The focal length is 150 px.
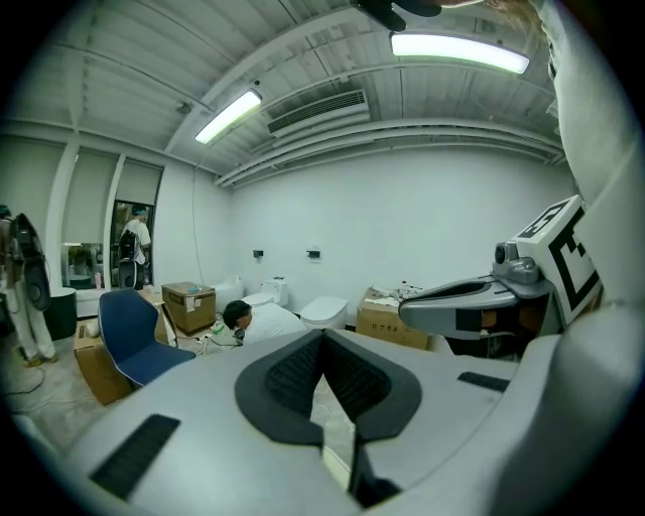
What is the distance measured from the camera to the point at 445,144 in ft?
4.766

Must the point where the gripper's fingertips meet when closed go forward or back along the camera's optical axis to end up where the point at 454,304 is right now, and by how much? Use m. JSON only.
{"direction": "back", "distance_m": 0.022}

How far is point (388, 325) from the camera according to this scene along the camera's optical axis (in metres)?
1.090

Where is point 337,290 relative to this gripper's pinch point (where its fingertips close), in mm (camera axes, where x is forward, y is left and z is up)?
(2075, -219, -456)

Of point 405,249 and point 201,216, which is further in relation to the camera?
point 201,216

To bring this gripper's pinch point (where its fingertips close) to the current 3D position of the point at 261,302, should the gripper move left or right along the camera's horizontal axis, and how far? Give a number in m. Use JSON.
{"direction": "left", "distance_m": 0.781}

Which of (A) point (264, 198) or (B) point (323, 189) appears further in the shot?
(A) point (264, 198)

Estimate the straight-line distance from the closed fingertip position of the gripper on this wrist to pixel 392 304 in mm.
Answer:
1396

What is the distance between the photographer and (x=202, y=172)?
254.3cm

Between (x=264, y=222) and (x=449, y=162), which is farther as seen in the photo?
(x=264, y=222)

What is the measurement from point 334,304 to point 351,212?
50.12 inches

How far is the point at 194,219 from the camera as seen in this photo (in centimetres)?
252.8

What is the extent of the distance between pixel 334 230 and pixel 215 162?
2916 mm

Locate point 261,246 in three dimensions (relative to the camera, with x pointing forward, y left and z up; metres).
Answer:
(2.787, 1.132, 0.176)

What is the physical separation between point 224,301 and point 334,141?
3.081m

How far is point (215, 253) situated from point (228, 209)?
1078 millimetres

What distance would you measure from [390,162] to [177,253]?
391.4cm

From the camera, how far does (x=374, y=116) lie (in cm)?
165.6

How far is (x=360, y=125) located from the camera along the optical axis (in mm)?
1516

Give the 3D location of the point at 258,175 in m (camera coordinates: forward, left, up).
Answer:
(2.795, 1.281, 1.629)

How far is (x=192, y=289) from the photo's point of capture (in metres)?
1.736

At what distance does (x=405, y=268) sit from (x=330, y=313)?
43.45 inches

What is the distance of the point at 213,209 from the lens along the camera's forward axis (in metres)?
2.876

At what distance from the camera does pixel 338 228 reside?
2.174 m

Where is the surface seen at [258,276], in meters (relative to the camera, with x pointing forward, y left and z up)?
(2.828, 1.215, -0.406)
